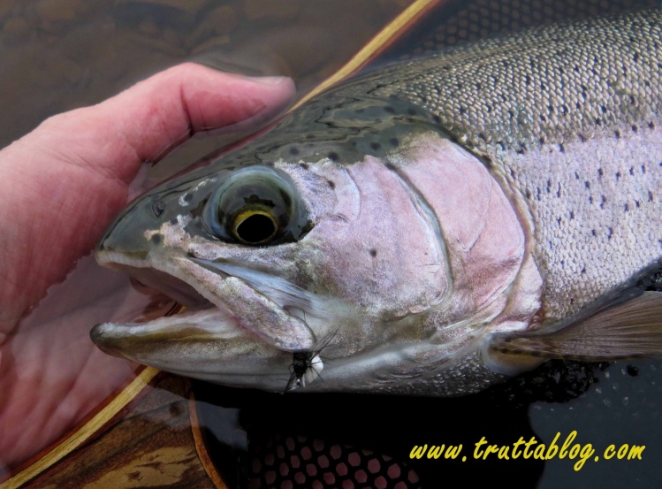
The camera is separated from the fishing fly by 14 centimetres.
